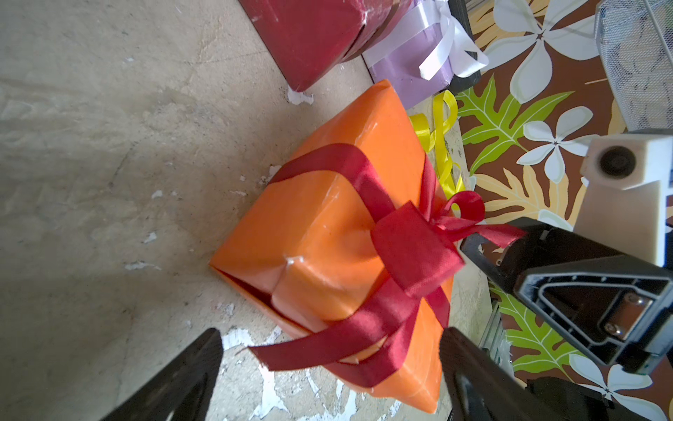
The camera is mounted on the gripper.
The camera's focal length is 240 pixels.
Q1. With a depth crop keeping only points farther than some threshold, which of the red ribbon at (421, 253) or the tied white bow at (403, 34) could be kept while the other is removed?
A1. the tied white bow

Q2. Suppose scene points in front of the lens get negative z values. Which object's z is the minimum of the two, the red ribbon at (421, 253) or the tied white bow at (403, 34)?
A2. the tied white bow

